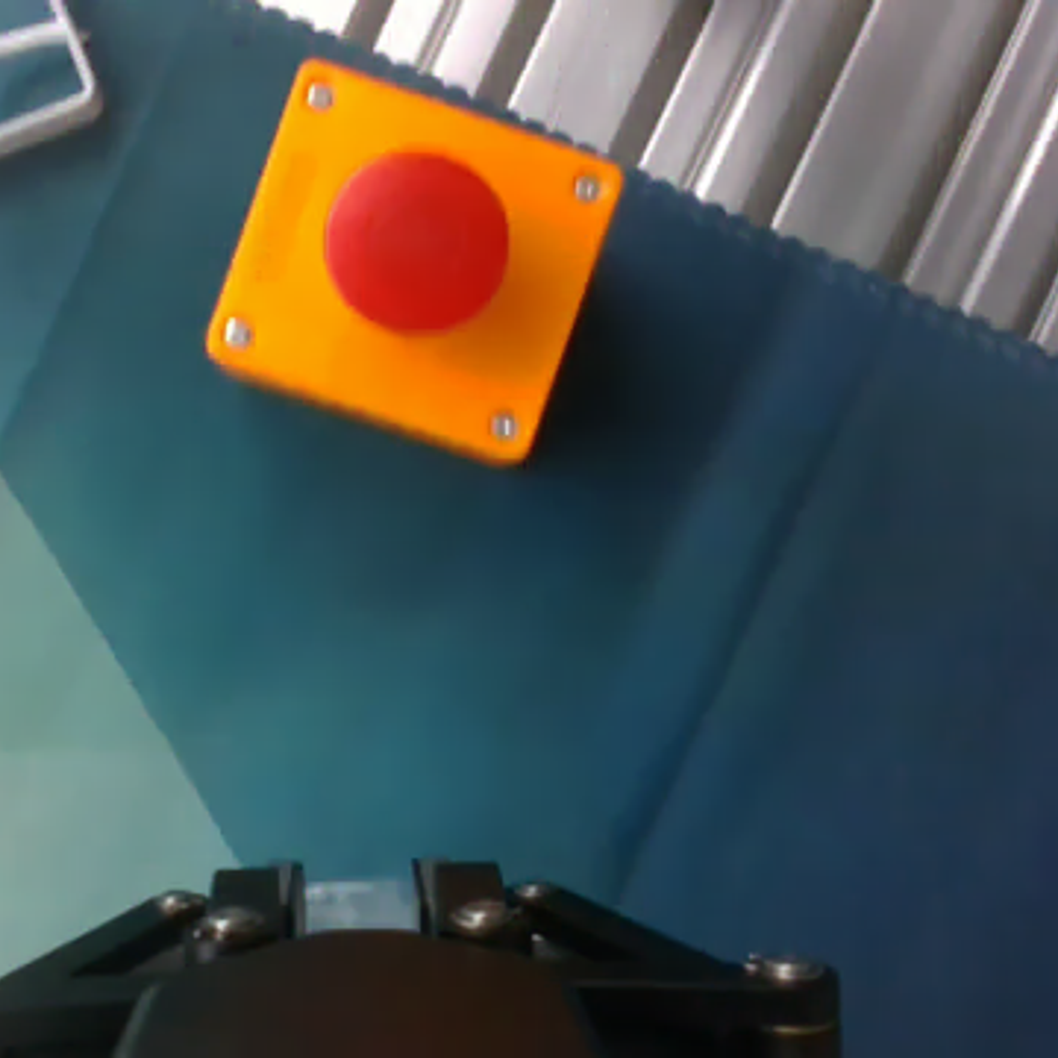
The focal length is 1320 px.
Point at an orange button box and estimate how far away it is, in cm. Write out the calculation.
Pixel: (412, 260)
Opposite edges: (253, 209), (570, 318)
Apparent size = √((570 − 253)² + (318 − 209)²) = 335 px
Real size ≈ 7.6 cm
Depth = focal length × real size ÷ apparent size = 1320 × 7.6 ÷ 335 = 29.9 cm
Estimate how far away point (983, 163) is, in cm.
36.7
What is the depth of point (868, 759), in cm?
36.3
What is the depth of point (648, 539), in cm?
36.3
